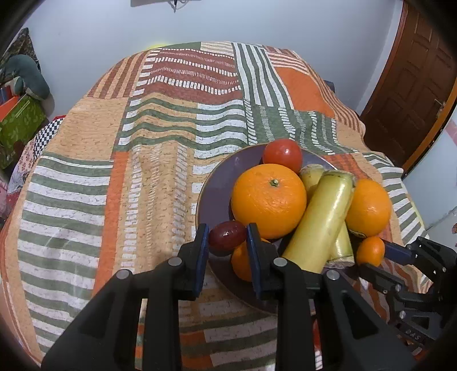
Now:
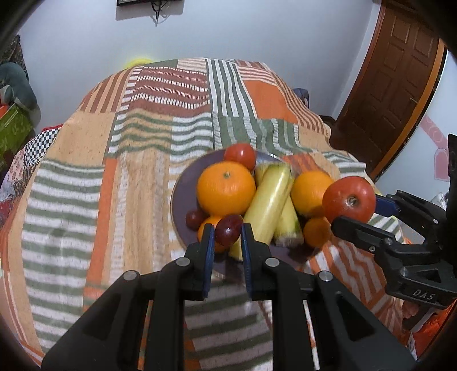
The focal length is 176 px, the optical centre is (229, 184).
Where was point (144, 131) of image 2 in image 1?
[162, 119]
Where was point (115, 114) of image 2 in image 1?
[128, 99]
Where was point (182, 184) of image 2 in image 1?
[211, 189]
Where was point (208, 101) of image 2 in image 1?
[238, 87]
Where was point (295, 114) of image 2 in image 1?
[332, 108]
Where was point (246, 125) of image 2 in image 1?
[282, 116]
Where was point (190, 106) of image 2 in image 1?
[217, 91]
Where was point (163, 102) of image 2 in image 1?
[185, 86]
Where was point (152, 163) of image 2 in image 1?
[172, 159]
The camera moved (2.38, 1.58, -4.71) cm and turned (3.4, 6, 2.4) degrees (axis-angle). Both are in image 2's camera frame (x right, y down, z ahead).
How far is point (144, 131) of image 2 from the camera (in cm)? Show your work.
Match in image 1: (162, 119)
Lens distortion: too large to triangulate
Estimated depth ≈ 26.0 cm
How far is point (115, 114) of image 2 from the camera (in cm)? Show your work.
Match in image 1: (128, 99)
Lens distortion: too large to triangulate
Estimated depth ≈ 26.3 cm
